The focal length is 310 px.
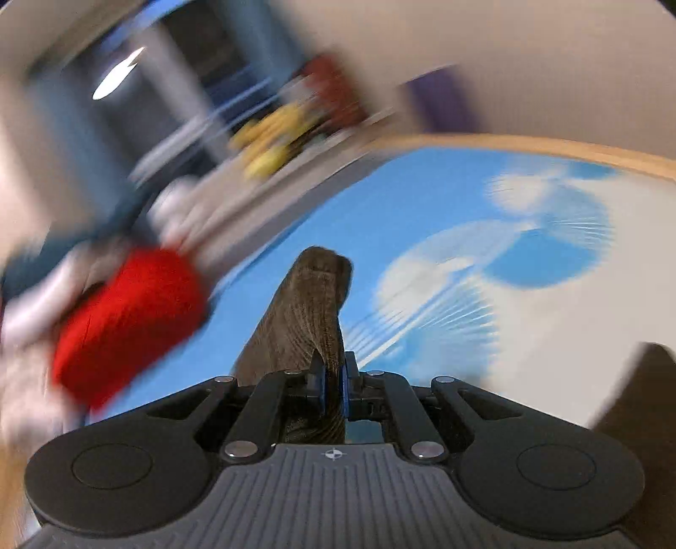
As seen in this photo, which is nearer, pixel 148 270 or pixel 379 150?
pixel 148 270

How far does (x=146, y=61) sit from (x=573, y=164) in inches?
92.04

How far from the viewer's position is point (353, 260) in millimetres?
648

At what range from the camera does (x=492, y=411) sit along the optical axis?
7.3 cm

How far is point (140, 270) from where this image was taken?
799 mm

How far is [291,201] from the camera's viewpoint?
1.235 metres

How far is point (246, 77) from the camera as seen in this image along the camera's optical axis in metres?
1.683

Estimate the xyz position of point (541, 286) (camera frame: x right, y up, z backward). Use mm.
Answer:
(268, -2, -350)

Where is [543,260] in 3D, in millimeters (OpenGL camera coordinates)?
(291, 34, -375)

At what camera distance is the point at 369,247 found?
657mm

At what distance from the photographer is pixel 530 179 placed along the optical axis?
507 mm

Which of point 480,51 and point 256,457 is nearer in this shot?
point 256,457

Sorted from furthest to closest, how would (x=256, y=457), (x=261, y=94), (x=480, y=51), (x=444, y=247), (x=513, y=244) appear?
(x=261, y=94) → (x=480, y=51) → (x=444, y=247) → (x=513, y=244) → (x=256, y=457)

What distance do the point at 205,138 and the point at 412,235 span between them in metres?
1.746

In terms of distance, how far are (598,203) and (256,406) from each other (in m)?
0.552

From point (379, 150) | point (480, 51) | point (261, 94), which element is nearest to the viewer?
point (480, 51)

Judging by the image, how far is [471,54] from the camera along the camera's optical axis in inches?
31.48

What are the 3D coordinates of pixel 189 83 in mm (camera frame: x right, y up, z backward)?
(-951, 1311, -1591)

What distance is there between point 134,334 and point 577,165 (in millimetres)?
1070

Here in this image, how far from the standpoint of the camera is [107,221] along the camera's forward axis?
751mm

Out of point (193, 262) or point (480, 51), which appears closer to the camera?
point (480, 51)

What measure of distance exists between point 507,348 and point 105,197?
192.2 cm

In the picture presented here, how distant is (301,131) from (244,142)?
26.2 cm
